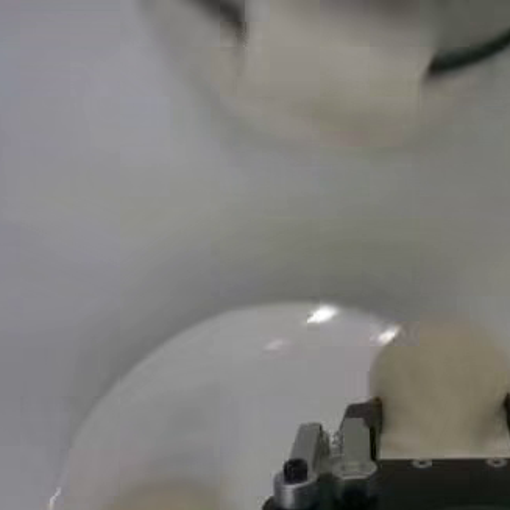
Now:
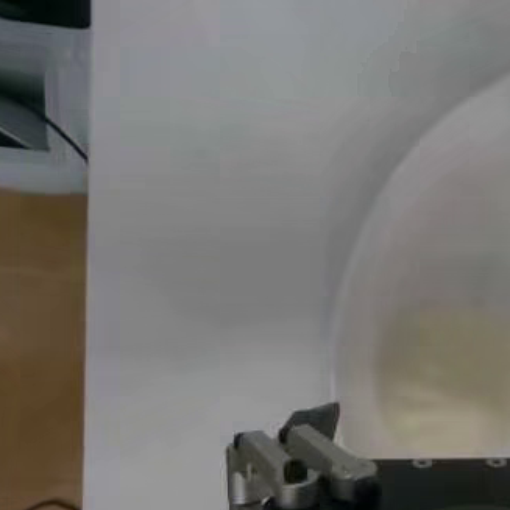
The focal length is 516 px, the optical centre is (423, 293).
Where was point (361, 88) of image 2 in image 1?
[89, 328]
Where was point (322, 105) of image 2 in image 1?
[56, 342]
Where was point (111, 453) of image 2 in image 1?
out of view
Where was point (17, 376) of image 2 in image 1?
out of view
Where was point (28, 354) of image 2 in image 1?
out of view
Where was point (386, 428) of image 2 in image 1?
out of view
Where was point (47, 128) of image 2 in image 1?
out of view
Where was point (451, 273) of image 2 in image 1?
[159, 461]
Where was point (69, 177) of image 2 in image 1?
out of view
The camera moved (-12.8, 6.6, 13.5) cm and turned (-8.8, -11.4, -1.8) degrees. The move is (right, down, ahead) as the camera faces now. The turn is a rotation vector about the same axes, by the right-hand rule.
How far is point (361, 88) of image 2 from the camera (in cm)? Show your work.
Match in image 1: (89, 328)
Lens distortion: small
Corrected for the turn = (89, 328) rotated by (8.8, 11.4, 1.8) degrees = (219, 241)
Shift in y = 241 − 88 = 153 px
Pixels from centre = 241 − 293 = -52 px
Depth = (focal length × move down − pixels from centre × move ahead) ÷ shift = (516 × 6.6 − (-52) × 13.5) ÷ 153 = (3405.6 − (-702)) ÷ 153 = 4107.6 ÷ 153 = 26.8 cm
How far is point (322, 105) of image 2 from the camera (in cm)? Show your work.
Match in image 1: (56, 342)
Lens distortion: too large to triangulate
Depth ≈ 26.2 cm
